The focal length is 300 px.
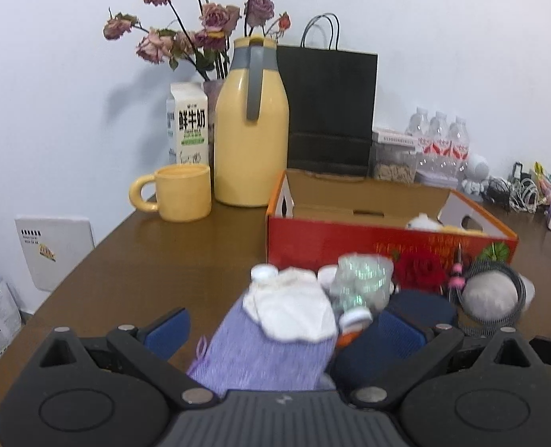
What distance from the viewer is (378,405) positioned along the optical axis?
5.4 cm

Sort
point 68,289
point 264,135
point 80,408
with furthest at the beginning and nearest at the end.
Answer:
point 264,135 → point 68,289 → point 80,408

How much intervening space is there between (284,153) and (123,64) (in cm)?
55.8

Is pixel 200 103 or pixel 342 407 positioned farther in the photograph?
pixel 200 103

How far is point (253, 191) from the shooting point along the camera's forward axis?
52.5 centimetres

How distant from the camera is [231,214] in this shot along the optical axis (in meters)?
0.500

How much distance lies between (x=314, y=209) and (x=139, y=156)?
21.16 inches

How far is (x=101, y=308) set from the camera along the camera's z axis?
25.8cm

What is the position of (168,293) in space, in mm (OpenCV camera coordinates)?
(-113, 73, 292)

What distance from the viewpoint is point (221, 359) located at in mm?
204

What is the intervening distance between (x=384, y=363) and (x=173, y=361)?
0.162 m

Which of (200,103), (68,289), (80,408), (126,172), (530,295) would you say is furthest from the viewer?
(126,172)

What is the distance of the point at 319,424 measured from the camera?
0.159 ft

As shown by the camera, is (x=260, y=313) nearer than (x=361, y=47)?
Yes

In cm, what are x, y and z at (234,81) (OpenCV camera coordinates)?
(-7.2, -24.7, 47.1)

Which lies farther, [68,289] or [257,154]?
[257,154]

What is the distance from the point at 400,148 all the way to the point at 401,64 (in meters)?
0.270

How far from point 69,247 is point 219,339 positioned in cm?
94.5

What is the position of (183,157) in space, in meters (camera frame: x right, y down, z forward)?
(-0.190, -0.138, 0.586)

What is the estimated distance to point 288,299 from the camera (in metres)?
0.257

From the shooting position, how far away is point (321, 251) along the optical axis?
1.054ft

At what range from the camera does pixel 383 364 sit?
7.12 inches

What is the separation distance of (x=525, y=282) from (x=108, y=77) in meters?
1.003
